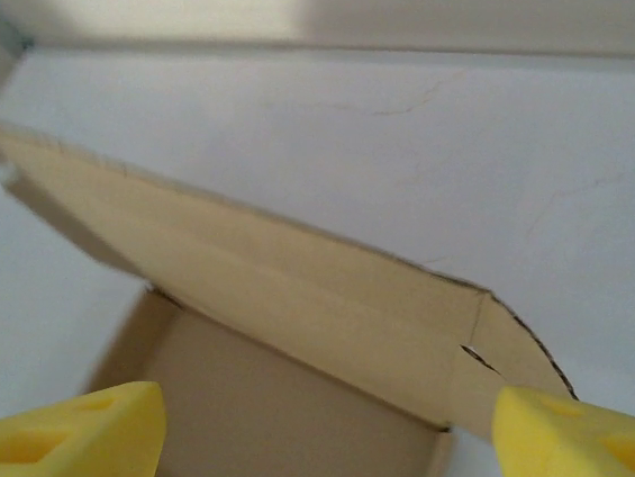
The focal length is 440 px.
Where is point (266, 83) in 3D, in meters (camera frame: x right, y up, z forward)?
(-0.060, 0.185, 0.531)

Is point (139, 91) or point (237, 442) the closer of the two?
point (237, 442)

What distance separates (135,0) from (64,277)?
36.4 cm

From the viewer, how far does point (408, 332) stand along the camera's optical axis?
6.76 inches

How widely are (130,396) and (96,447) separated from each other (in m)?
0.014

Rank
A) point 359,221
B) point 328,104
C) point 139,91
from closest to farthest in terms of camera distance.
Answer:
point 359,221 < point 328,104 < point 139,91

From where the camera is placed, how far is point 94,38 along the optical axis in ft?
2.194

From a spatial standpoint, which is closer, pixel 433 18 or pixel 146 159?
pixel 433 18

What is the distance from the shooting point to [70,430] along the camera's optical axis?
7.0 cm

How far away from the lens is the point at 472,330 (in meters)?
0.140

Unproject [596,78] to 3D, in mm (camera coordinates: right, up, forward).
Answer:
(264, 151, 413)

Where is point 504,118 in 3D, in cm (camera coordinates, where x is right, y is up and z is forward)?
(18.0, 11.5, 42.3)

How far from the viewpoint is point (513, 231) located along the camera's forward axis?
14.83 inches

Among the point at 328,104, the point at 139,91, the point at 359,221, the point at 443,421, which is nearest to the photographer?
the point at 443,421

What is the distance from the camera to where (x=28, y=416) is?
2.91 inches

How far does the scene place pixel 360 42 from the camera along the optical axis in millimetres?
520

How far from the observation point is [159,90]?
1.912 ft

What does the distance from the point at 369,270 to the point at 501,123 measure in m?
0.347

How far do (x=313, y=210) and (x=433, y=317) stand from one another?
303 mm

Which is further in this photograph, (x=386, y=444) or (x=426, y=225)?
(x=426, y=225)

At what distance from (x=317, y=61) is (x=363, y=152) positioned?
0.148 metres

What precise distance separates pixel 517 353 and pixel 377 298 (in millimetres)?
48

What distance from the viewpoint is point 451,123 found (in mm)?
438
